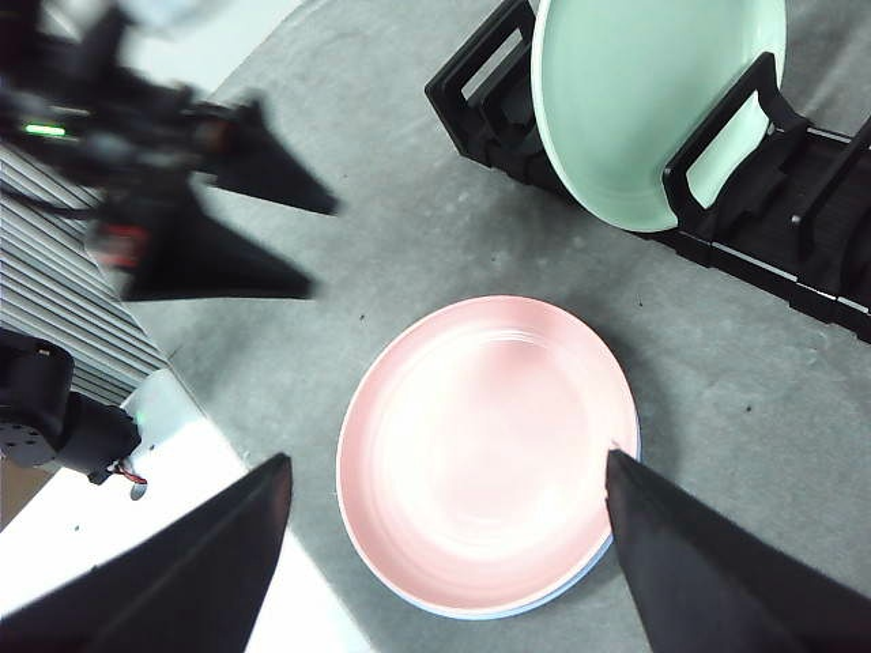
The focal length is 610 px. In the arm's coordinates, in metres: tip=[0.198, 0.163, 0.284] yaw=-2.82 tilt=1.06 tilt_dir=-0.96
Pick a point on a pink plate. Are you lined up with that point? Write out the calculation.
Pink plate: at (485, 421)
Where the gripper would land if it went straight down: (670, 650)
Offset right in the image ≈ -0.089 m
Offset up in the image ≈ 0.137 m
Image right, in the arm's axes = (cos(yaw), sin(yaw)) = (cos(-2.82), sin(-2.82)) = (-0.949, -0.316)
Image up, in the arm's axes = (-sin(yaw), cos(yaw)) = (0.316, -0.949)
Move = offset right × image right + offset up × image up = -0.089 × (-0.949, -0.316) + 0.137 × (0.316, -0.949) = (0.128, -0.102) m
Goal = tip + move = (0.198, 0.163) + (0.128, -0.102) = (0.326, 0.061) m
Length of the move = √(0.128² + (-0.102)²) = 0.164 m
Lined up (within 0.02 m)? 0.164 ≥ 0.02, so no
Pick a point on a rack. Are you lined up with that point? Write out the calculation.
Rack: at (791, 177)
Where the gripper would land if it went straight down: (670, 650)
Offset right in the image ≈ 0.132 m
Offset up in the image ≈ 0.267 m
Image right, in the arm's axes = (cos(yaw), sin(yaw)) = (cos(-2.82), sin(-2.82)) = (-0.949, -0.316)
Image up, in the arm's axes = (-sin(yaw), cos(yaw)) = (0.316, -0.949)
Move = offset right × image right + offset up × image up = 0.132 × (-0.949, -0.316) + 0.267 × (0.316, -0.949) = (-0.041, -0.295) m
Goal = tip + move = (0.198, 0.163) + (-0.041, -0.295) = (0.157, -0.132) m
Length of the move = √((-0.041)² + (-0.295)²) = 0.298 m
Lined up (within 0.02 m)? 0.298 ≥ 0.02, so no
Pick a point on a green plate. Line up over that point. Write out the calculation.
Green plate: at (630, 74)
Where the gripper would land if it went straight down: (670, 650)
Offset right in the image ≈ 0.053 m (measured parallel to the ground, though from here the point appears left of the landing spot)
Offset up in the image ≈ 0.299 m
Image right, in the arm's axes = (cos(yaw), sin(yaw)) = (cos(-2.82), sin(-2.82)) = (-0.949, -0.316)
Image up, in the arm's axes = (-sin(yaw), cos(yaw)) = (0.316, -0.949)
Move = offset right × image right + offset up × image up = 0.053 × (-0.949, -0.316) + 0.299 × (0.316, -0.949) = (0.044, -0.300) m
Goal = tip + move = (0.198, 0.163) + (0.044, -0.300) = (0.242, -0.137) m
Length of the move = √(0.044² + (-0.300)²) = 0.303 m
Already lined up (within 0.02 m)? 0.303 ≥ 0.02, so no
